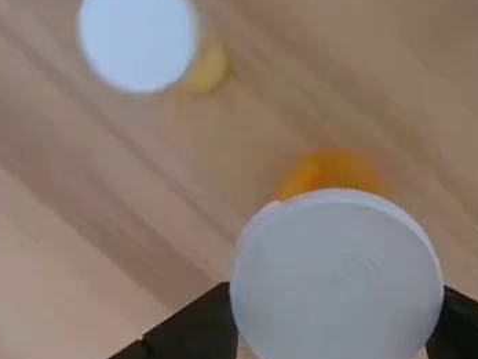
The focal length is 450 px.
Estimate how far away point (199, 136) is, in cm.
16.6
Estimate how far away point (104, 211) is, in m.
0.217
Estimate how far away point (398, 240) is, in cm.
8.7
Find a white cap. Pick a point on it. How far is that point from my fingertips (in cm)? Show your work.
Where the fingertips would meet: at (334, 300), depth ≈ 10.9 cm
White cap: at (138, 17), depth ≈ 9.9 cm
Forward = object depth − fingertip depth = 9.9 − 10.9 = -1.0 cm
Right of the fingertips ≈ -4.5 cm
Down from the fingertips ≈ -6.5 cm
Total distance = √(forward² + right² + down²) = √((-1.0)² + (-4.5)² + (-6.5)²) = 8.0 cm
